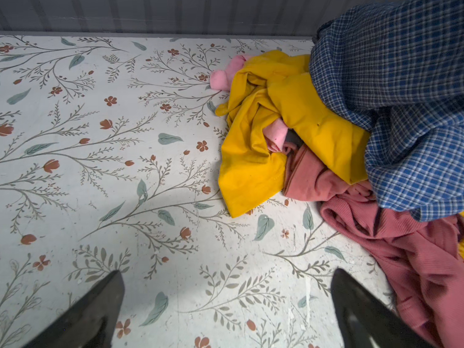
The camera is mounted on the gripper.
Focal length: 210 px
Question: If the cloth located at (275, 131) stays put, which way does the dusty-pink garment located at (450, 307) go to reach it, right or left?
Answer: left

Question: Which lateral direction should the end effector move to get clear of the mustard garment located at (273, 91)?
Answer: left

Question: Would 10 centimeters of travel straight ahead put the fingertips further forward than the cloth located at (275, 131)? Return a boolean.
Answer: False

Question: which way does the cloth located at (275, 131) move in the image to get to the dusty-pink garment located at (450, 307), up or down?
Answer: down

